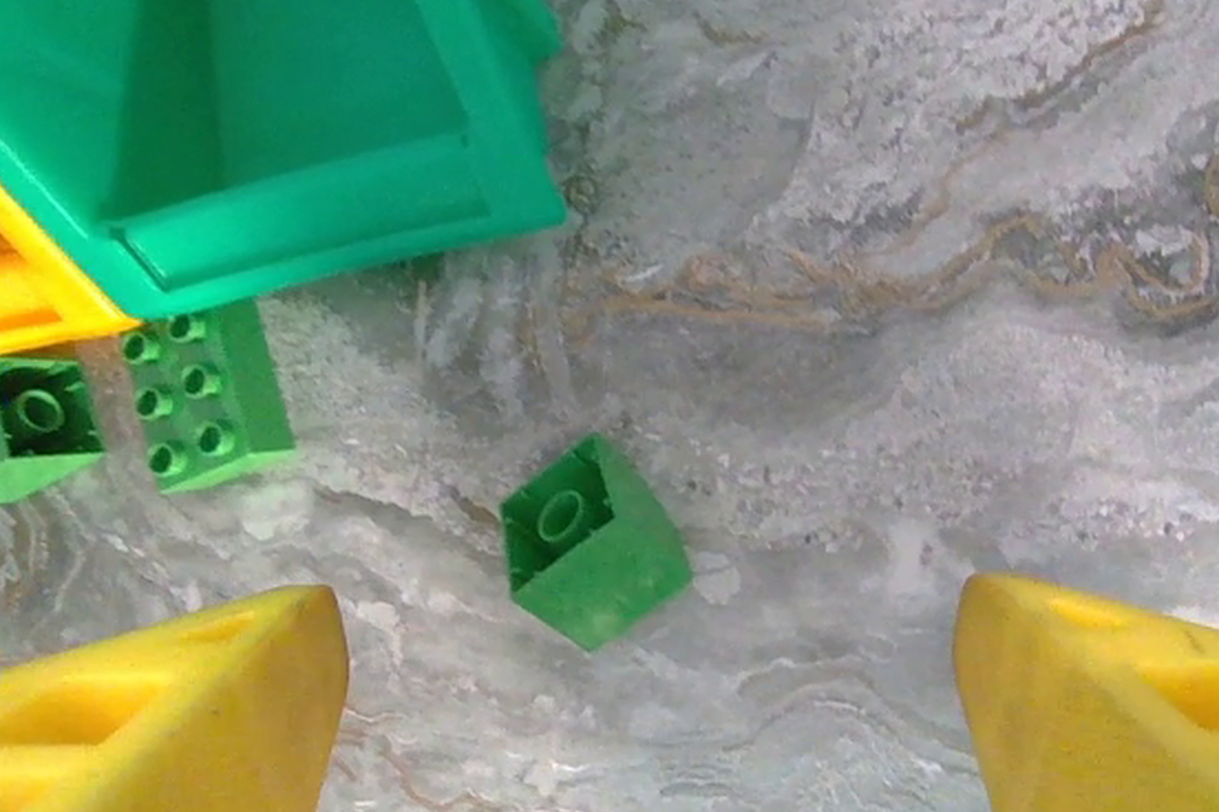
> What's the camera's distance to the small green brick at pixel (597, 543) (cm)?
About 18.6 centimeters.
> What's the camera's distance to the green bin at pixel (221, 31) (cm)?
About 26.1 centimeters.
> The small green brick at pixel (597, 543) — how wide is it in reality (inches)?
About 1.6 inches.
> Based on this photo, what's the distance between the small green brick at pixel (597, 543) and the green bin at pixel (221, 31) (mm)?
About 194 millimeters.
